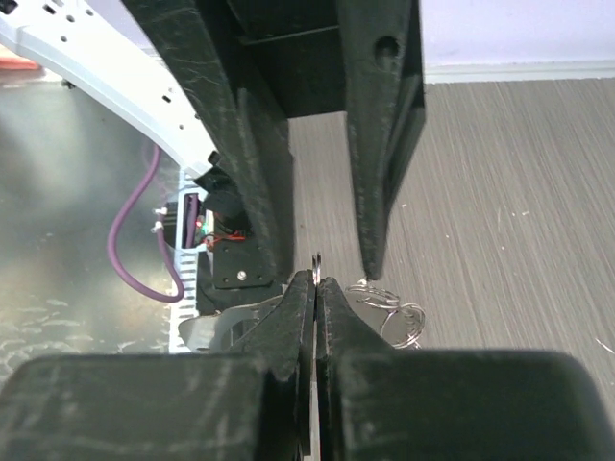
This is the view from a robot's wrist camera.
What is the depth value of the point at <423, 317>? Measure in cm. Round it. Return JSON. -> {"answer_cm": 48}
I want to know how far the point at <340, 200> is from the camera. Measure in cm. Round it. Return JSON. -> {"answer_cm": 56}
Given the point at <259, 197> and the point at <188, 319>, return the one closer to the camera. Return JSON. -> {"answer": "point at <259, 197>"}
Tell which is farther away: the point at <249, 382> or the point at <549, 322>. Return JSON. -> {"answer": "point at <549, 322>"}
